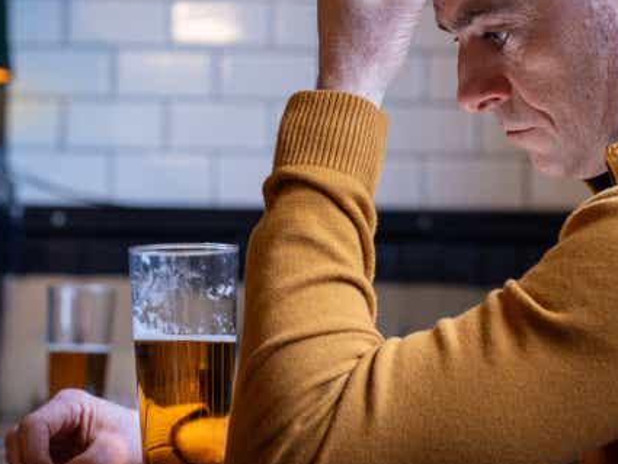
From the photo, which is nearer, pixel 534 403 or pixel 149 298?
pixel 534 403

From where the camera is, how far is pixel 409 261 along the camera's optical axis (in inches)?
134

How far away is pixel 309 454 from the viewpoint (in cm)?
84

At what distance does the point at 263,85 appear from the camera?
11.6 feet

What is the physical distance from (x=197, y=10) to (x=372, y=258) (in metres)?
2.65

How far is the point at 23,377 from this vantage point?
10.1ft

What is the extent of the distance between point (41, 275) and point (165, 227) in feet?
1.09

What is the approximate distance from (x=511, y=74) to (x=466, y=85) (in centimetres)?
6

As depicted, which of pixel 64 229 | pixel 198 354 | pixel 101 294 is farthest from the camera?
pixel 64 229

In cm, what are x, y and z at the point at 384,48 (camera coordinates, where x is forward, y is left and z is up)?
(100, -6, 14)

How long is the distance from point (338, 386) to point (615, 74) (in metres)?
0.40

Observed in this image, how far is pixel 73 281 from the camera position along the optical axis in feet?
10.6

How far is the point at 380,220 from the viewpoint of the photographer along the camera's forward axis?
133 inches

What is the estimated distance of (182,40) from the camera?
352cm

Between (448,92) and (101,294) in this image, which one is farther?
(448,92)

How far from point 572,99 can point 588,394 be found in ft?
1.17

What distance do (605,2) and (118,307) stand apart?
2.08 m

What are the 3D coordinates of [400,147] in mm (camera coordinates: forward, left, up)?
(3511, -239, 220)

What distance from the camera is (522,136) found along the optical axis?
1.18 metres

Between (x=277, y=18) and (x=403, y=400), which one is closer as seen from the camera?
(x=403, y=400)

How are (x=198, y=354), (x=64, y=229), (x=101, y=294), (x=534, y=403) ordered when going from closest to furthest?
1. (x=534, y=403)
2. (x=198, y=354)
3. (x=101, y=294)
4. (x=64, y=229)

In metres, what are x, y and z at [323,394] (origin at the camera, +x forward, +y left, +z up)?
(0.86, -0.01, -0.10)

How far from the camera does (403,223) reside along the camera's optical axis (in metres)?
3.40
